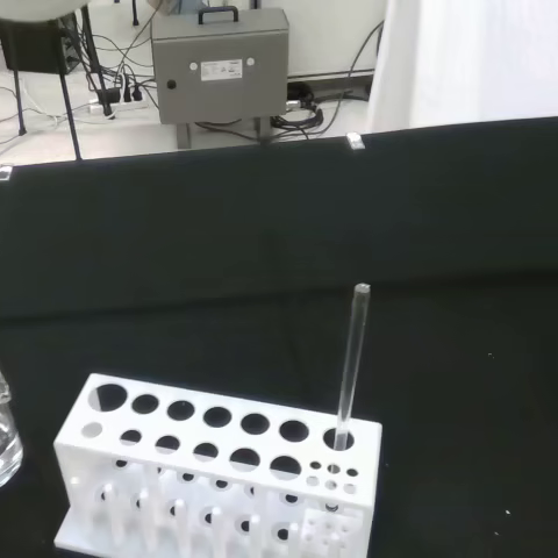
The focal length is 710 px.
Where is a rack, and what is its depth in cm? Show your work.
Location: (214, 477)
Edge pixels: (57, 458), (374, 511)
Span in pixels = √((374 − 57)² + (511 − 458)²) = 321 px
Actual span ≈ 22.9 cm
Distance = focal length × actual span ÷ span in pixels = 710 × 22.9 ÷ 321 = 50.7 cm
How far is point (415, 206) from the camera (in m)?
0.88
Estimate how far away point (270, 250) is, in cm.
82.8
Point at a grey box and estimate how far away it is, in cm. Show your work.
Location: (219, 65)
Edge pixels: (155, 71), (287, 63)
Span in pixels = √((287 − 155)² + (71 − 63)²) = 132 px
Actual span ≈ 43.8 cm
Distance = focal length × actual span ÷ span in pixels = 710 × 43.8 ÷ 132 = 235.6 cm
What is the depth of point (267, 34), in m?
2.30
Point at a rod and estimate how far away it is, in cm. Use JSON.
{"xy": [350, 365], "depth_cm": 43.0}
